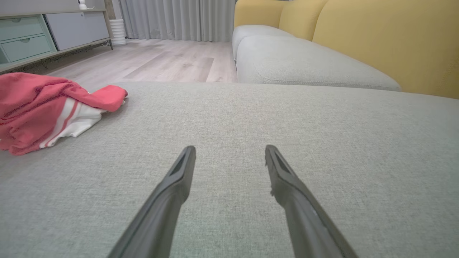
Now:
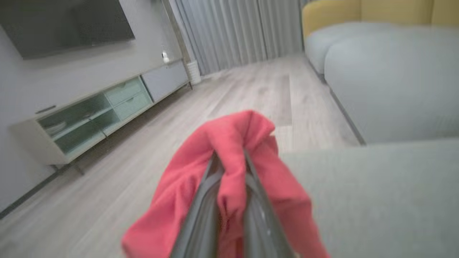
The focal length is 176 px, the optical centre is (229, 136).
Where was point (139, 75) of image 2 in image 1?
[42, 13]
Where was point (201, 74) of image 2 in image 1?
[127, 37]
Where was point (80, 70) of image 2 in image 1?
out of view
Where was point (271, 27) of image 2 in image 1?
[208, 11]
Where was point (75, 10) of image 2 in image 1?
out of view
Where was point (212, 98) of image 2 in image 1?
[134, 62]
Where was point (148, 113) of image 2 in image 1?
[49, 64]
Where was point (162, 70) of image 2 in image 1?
[76, 17]
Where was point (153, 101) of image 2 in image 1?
[58, 50]
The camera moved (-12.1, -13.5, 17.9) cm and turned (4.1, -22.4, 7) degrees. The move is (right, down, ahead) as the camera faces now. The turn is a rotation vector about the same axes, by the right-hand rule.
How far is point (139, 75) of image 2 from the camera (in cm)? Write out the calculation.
Same point in image 1: (42, 13)
Lens distortion: too large to triangulate
Depth ≈ 181.7 cm
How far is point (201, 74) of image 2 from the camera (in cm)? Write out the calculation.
Same point in image 1: (127, 37)
Lens distortion: small
With the camera's turn undone = (127, 37) rotated by (-4.1, 22.4, -7) degrees = (199, 72)
Shift in x = 199 - 201 = -2 px, too small to triangulate
Depth ≈ 381.2 cm
